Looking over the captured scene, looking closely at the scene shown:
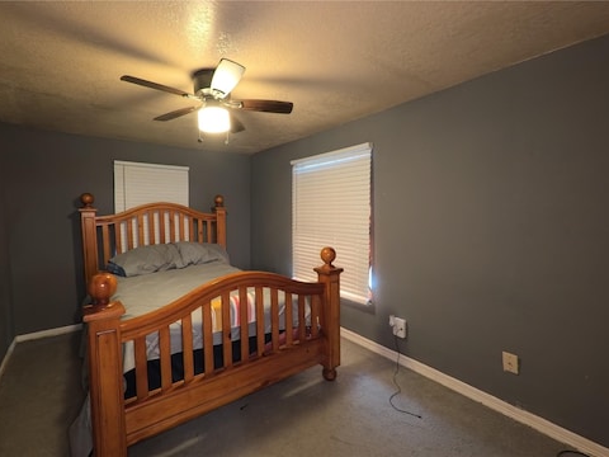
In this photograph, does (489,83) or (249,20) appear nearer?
(249,20)

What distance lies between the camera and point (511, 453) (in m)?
1.68

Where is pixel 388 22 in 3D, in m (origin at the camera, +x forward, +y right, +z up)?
(1.38, 0.36, 0.89)

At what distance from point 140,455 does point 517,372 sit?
85.5 inches

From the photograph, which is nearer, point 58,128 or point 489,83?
point 489,83

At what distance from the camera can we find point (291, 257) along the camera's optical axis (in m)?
3.64

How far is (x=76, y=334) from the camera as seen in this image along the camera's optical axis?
2.92 m

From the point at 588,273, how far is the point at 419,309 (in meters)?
1.00

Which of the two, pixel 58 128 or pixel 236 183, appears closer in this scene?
pixel 58 128

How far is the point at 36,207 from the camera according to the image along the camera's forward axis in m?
2.73

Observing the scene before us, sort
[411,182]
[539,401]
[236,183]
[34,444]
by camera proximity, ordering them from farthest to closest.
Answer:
[236,183] → [411,182] → [539,401] → [34,444]

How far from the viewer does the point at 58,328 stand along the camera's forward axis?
2.91 m

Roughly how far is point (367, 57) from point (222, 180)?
8.79 ft

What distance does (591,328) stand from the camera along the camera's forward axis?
1.71 metres

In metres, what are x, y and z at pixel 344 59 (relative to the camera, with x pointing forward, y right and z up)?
(1.69, 0.20, 0.91)

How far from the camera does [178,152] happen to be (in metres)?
3.57

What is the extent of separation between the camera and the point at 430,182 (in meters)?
2.35

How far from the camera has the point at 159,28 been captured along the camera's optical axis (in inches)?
51.7

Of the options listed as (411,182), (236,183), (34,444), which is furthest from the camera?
(236,183)

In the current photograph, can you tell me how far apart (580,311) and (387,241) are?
1.21 meters

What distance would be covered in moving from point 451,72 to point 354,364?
2170 mm

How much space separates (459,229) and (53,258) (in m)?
3.58

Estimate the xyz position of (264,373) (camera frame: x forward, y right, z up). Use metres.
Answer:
(1.89, -0.26, -0.89)
